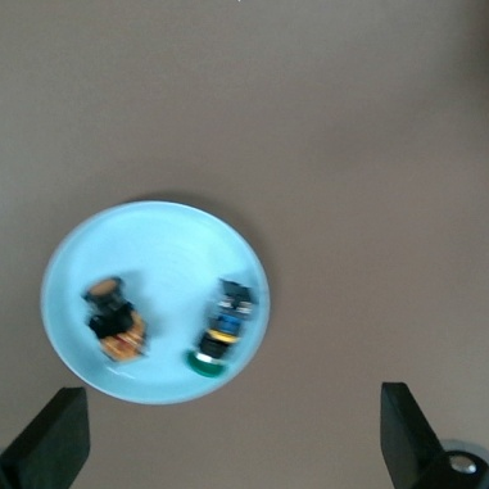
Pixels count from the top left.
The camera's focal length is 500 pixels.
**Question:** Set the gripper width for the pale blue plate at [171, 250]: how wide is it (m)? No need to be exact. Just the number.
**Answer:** 0.19

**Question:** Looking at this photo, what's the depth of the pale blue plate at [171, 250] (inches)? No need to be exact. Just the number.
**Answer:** 17

